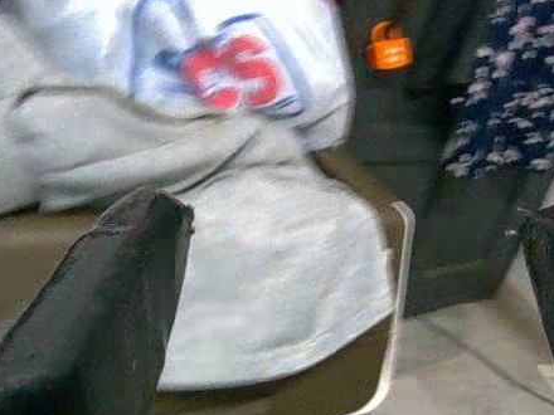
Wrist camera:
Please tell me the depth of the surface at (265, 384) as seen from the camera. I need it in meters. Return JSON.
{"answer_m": 0.40}
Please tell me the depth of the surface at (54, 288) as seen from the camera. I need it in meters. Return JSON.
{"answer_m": 0.07}
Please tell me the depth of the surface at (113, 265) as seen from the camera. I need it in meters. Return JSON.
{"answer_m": 0.07}
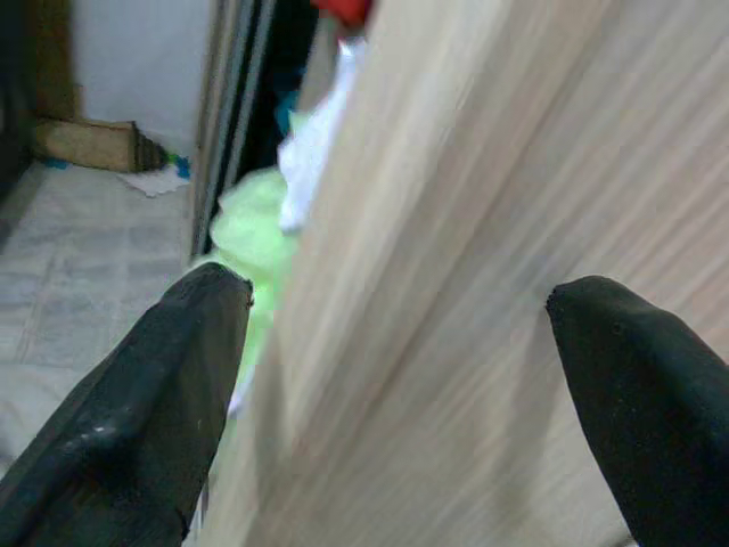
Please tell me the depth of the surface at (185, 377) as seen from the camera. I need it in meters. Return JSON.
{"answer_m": 0.06}
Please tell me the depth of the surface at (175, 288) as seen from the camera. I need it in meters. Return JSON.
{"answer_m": 0.08}
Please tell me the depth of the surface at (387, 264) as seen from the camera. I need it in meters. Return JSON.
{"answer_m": 0.09}
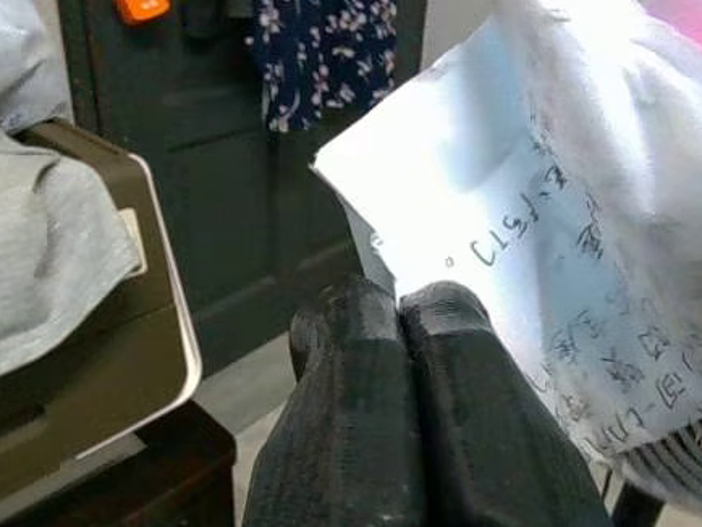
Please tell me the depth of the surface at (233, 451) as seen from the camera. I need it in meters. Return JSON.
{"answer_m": 0.61}
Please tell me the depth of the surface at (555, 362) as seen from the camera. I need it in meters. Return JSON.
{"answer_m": 0.12}
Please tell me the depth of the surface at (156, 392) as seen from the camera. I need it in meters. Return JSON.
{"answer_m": 0.50}
